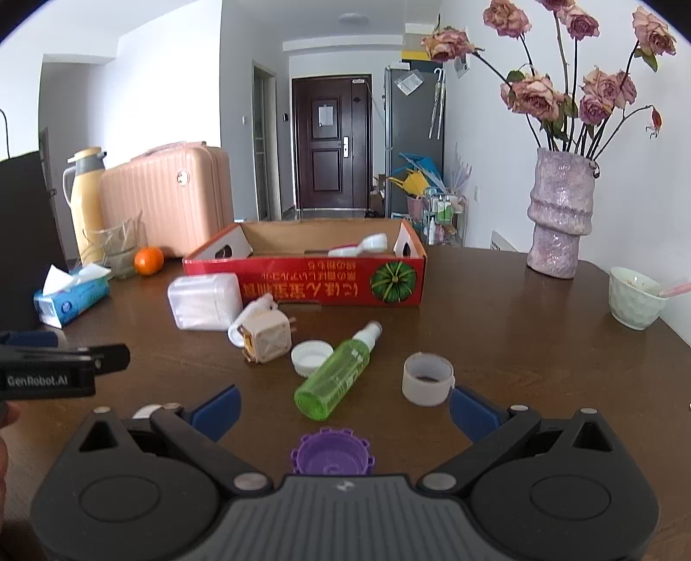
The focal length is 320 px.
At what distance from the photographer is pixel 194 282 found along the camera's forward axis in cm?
34.6

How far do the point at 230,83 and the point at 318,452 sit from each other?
3.254 metres

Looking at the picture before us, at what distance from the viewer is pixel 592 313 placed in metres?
0.396

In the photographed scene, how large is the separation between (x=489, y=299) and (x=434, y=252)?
0.208 meters

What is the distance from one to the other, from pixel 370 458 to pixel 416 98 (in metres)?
3.100

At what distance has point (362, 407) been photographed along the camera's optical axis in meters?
0.264

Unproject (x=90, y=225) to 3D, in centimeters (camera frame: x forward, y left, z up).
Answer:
(58.5, 63.2, 21.3)

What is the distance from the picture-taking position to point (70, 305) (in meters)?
0.386

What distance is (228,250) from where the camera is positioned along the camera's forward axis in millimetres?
529

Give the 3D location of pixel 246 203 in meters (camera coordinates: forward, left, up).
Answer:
(3.185, 1.063, 1.153)

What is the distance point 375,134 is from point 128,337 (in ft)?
15.111

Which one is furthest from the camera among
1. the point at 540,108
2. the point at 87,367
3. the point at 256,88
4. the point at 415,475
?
the point at 256,88

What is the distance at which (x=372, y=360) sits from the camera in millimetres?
321

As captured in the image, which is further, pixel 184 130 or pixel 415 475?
pixel 184 130

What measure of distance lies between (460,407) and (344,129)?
4817 millimetres

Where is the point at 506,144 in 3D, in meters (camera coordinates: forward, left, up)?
(1.197, -0.733, 0.767)

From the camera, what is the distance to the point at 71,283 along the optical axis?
378 mm

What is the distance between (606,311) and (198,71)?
3.207 meters

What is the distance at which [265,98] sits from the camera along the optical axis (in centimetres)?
337.8

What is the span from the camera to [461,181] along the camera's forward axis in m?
2.050

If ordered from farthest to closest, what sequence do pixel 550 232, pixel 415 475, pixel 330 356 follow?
pixel 550 232 → pixel 330 356 → pixel 415 475

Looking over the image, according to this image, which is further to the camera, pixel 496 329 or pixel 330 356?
pixel 496 329

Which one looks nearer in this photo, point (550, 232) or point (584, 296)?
point (584, 296)
